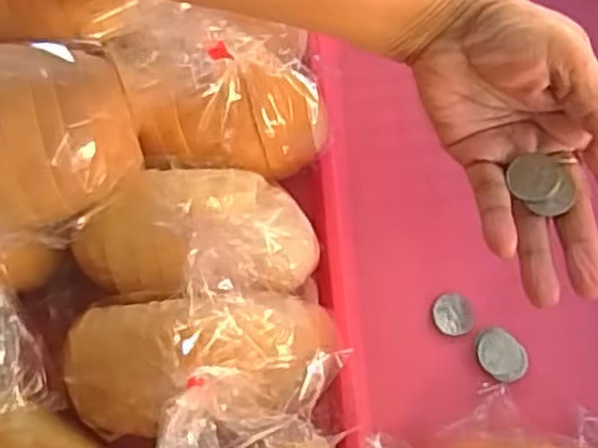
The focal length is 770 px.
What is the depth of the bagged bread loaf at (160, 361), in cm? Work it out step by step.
Edges: (63, 372), (336, 349)
Actual size ≈ 12.7 cm
Size in pixels = √((336 − 63)² + (372 − 349)²) = 274 px
Depth = focal length × actual size ÷ size in pixels = 770 × 12.7 ÷ 274 = 35.7 cm
